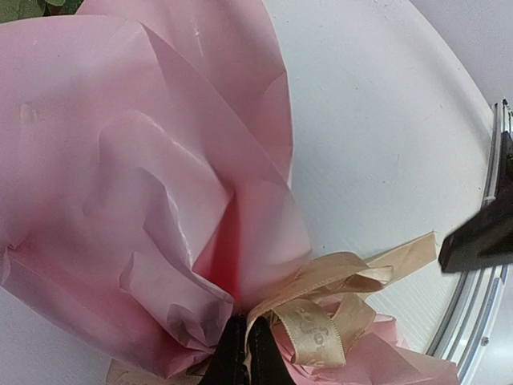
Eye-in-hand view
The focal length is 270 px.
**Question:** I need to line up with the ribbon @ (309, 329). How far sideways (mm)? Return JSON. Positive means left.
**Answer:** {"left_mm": -20}

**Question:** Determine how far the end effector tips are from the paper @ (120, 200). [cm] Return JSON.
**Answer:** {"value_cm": 6.4}

